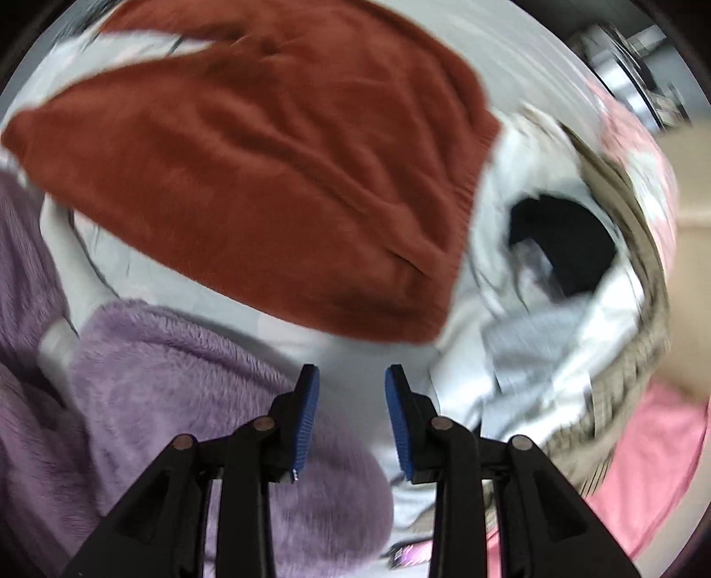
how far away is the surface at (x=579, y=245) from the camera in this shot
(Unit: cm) 18.3 cm.
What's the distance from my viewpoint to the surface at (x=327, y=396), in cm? 26.2 cm.
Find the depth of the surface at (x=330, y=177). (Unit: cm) 23.3 cm.
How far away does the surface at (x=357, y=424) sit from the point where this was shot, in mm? 269 mm.
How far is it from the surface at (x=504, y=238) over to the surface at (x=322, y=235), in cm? 20.9 cm.
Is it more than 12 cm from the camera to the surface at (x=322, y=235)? Yes.
